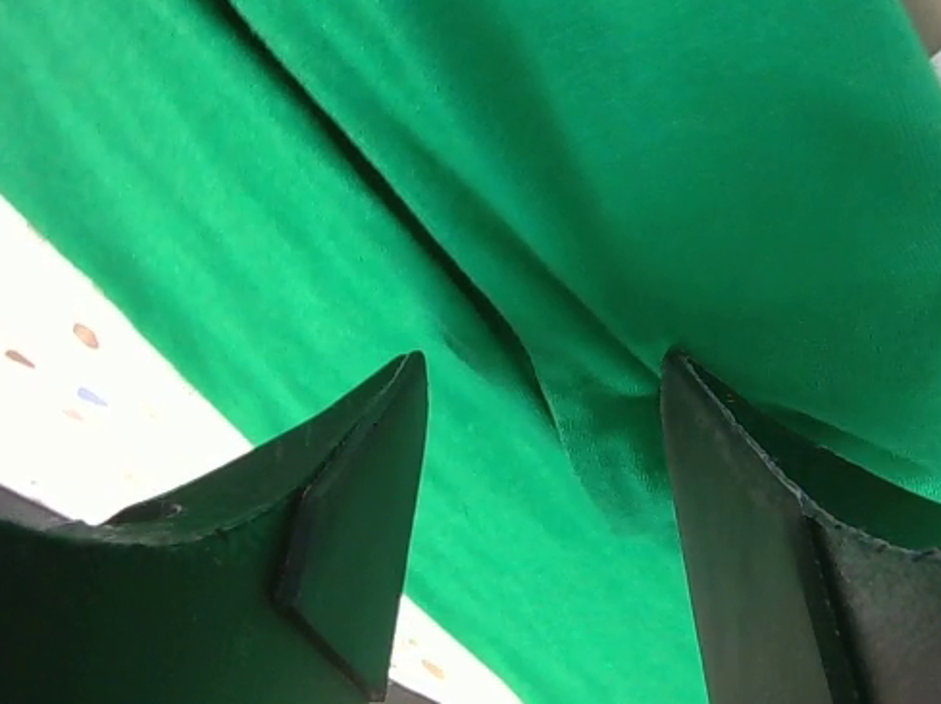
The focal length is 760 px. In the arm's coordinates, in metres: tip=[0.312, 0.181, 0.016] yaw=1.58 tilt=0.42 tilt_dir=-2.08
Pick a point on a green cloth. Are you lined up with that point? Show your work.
Green cloth: pixel (545, 97)
Going straight down, the gripper lands at: (552, 355)
Error right in the image ≈ -0.001 m
Error up in the image ≈ 0.055 m
Image right, in the arm's axes = (cos(yaw), sin(yaw)) = (cos(1.58), sin(1.58)) = (-0.009, 1.000)
Image up, in the arm's axes = (-sin(yaw), cos(yaw)) = (-1.000, -0.009)
Move = error right × image right + error up × image up = -0.001 × (-0.009, 1.000) + 0.055 × (-1.000, -0.009) = (-0.055, -0.001) m
Target = tip + move = (0.312, 0.181) + (-0.055, -0.001) = (0.257, 0.180) m
Length of the move = √((-0.055)² + (-0.001)²) = 0.055 m
Lined up (within 0.02 m)? 0.055 ≥ 0.02, so no
